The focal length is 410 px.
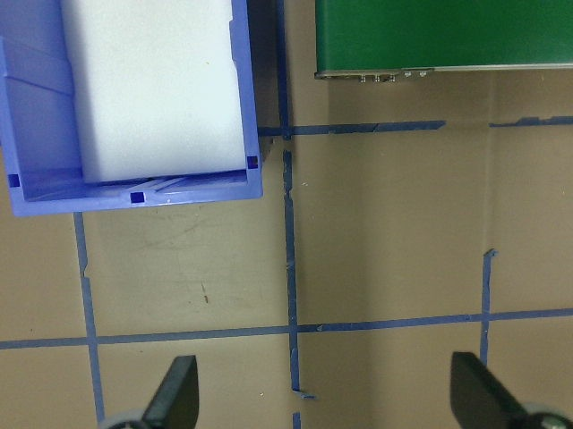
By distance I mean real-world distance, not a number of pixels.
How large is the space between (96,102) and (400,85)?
32.7cm

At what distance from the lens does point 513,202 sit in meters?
0.490

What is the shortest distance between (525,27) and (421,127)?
0.134m

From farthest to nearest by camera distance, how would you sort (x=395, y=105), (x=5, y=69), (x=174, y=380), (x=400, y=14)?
(x=395, y=105) > (x=400, y=14) > (x=5, y=69) > (x=174, y=380)

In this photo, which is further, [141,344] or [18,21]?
[141,344]

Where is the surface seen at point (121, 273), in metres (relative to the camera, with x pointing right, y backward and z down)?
(-0.199, -0.487, 0.069)

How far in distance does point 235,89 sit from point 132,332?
31.3 centimetres

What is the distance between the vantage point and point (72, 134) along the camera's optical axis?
0.428 m

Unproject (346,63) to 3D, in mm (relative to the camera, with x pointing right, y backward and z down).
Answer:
(53, -387, -142)

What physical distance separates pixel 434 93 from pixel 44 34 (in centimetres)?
40.1

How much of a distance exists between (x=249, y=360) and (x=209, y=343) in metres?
0.054

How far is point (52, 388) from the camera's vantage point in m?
0.511

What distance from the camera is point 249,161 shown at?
0.349 m

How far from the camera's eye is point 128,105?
17.10 inches

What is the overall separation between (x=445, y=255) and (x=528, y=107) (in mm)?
192

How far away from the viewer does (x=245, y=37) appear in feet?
1.103

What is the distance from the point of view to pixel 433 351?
522 mm

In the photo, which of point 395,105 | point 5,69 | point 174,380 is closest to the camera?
point 174,380

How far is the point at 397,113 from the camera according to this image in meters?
0.465

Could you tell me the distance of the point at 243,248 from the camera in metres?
0.487

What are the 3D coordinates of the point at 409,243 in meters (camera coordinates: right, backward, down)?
(0.142, -0.494, 0.034)

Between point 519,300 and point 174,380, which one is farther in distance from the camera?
point 519,300

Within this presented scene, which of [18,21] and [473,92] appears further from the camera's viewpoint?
[473,92]
